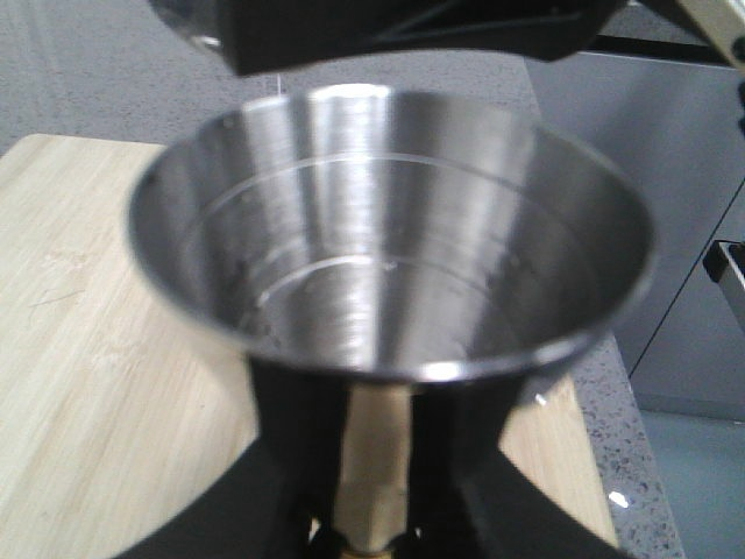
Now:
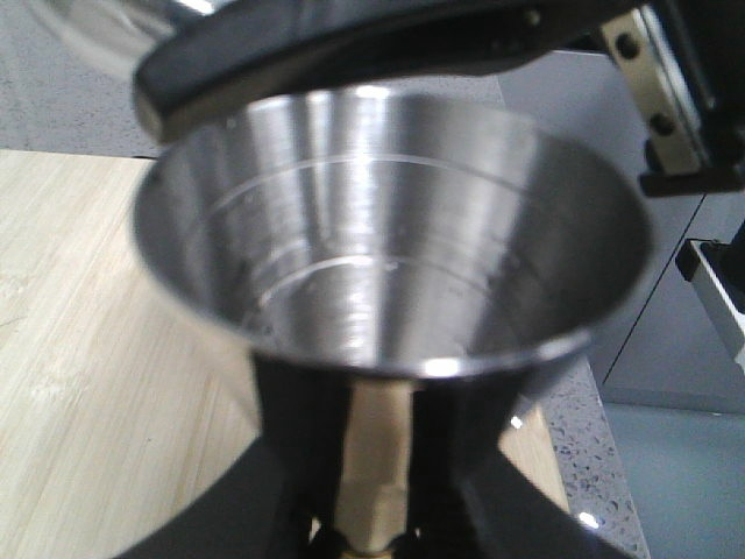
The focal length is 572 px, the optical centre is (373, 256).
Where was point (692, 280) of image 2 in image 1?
[719, 281]
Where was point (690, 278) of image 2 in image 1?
[718, 280]
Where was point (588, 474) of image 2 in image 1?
[618, 456]
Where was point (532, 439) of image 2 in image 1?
[565, 419]
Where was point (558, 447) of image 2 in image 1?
[589, 430]
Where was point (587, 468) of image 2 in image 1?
[617, 451]
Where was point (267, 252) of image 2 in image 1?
moved
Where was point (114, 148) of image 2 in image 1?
[160, 137]
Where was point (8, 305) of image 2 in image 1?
[68, 280]
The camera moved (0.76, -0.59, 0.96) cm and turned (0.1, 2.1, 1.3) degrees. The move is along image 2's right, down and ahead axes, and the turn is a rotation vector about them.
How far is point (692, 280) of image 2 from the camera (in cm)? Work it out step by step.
Same point in image 1: (719, 281)
Lens distortion: small
With the camera's turn undone = (719, 281) rotated by (-0.1, -2.1, -1.3) degrees = (691, 274)
Shift in y = 274 − 280 = -6 px, too small to triangulate
Depth by eye ≈ 46.8 cm
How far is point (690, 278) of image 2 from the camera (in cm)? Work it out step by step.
Same point in image 1: (718, 280)
Lens distortion: small
With the camera's turn undone = (718, 280) rotated by (-0.1, -2.1, -1.3) degrees = (690, 273)
Shift in y = 273 − 278 = -5 px, too small to triangulate
Depth by eye ≈ 47.0 cm
